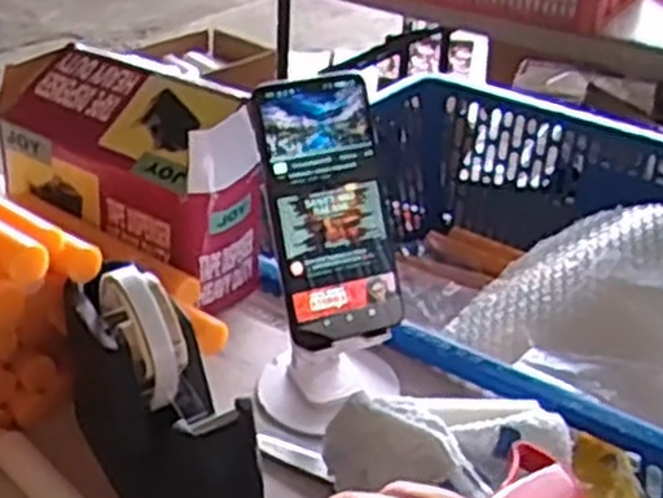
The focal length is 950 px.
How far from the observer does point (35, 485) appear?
1.822ft

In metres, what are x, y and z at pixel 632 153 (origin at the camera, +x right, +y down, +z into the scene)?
(0.303, -0.096, 0.949)

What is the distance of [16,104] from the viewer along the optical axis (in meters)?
0.774

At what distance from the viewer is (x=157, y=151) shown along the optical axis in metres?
0.698

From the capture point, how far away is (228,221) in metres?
0.694

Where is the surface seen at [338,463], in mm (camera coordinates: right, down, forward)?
(4, 120, 538)

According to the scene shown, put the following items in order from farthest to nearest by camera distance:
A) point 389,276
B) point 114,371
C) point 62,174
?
point 62,174, point 389,276, point 114,371

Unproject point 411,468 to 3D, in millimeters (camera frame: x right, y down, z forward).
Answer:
(43, 118, 516)

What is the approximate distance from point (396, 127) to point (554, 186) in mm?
194

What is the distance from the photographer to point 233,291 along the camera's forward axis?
730 mm

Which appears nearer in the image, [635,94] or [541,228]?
[541,228]

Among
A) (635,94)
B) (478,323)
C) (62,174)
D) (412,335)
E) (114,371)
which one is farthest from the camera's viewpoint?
(635,94)

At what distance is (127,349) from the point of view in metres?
0.527

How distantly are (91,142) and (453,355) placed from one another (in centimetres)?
32.2

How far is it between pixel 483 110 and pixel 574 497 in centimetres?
78.9

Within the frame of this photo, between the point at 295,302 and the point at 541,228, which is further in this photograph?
the point at 541,228

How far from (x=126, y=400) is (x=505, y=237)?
0.648 m

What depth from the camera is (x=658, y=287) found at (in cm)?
77.9

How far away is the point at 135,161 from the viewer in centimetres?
70.1

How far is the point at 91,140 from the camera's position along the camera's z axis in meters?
0.732

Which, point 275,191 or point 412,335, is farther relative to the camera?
point 412,335

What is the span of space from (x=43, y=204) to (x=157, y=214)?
5.60 inches

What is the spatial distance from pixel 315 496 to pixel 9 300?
0.211 m
